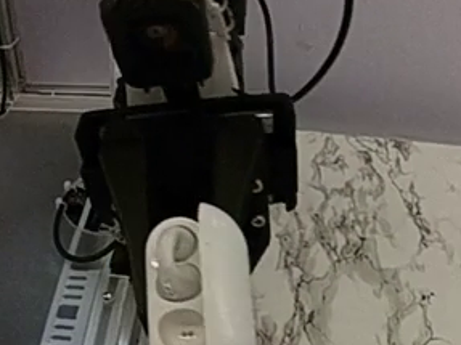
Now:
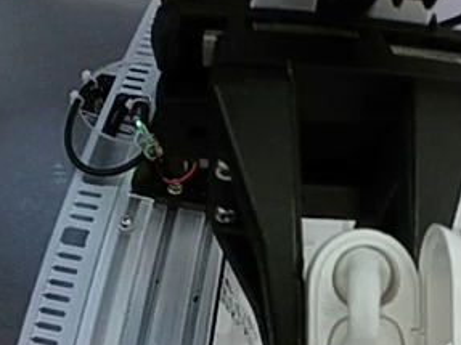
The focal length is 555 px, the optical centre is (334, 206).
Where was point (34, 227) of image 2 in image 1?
[34, 307]
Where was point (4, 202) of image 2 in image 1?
[8, 291]
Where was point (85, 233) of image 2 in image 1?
[76, 308]
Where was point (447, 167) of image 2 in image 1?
[242, 178]
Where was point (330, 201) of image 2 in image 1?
hidden
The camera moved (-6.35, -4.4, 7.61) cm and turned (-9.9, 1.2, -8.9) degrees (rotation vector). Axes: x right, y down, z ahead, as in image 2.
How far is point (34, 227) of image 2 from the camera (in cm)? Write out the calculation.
Match in image 1: (34, 307)
Lens distortion: too large to triangulate
Depth ≈ 36.4 cm
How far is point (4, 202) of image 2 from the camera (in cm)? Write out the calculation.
Match in image 1: (8, 291)
Lens distortion: too large to triangulate
Depth ≈ 36.6 cm
